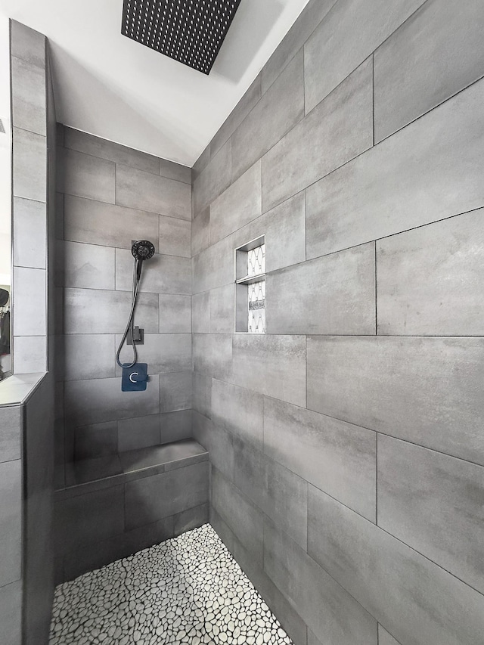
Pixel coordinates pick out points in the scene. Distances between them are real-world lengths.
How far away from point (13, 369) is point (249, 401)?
1091 millimetres

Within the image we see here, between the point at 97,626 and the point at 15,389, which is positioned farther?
the point at 97,626

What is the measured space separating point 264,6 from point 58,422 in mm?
2307

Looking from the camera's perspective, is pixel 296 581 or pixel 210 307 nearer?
pixel 296 581

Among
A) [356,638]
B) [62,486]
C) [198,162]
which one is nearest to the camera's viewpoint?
[356,638]

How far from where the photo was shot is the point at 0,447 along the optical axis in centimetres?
77

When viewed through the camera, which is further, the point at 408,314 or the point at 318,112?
the point at 318,112

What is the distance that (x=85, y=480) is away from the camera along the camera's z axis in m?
1.57

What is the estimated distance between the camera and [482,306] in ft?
2.07

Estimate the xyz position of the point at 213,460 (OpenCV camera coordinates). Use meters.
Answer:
(-0.19, 0.91, 1.84)

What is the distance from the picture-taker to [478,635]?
0.63 meters

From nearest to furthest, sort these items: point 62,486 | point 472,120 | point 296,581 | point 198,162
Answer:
point 472,120 → point 296,581 → point 62,486 → point 198,162

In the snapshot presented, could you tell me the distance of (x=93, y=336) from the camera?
1851 mm

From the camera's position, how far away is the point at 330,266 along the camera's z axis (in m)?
1.01

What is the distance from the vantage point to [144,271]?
204 centimetres

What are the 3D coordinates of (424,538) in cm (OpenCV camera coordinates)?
(48, 57, 73)

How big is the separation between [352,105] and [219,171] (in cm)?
105

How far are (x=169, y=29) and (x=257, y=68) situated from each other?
1.47 feet

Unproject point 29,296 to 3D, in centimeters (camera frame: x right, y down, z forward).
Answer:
(-97, -12, 128)

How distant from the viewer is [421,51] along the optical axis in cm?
75

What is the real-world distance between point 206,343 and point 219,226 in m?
0.79

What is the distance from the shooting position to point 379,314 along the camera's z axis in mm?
849

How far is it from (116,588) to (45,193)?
198 cm
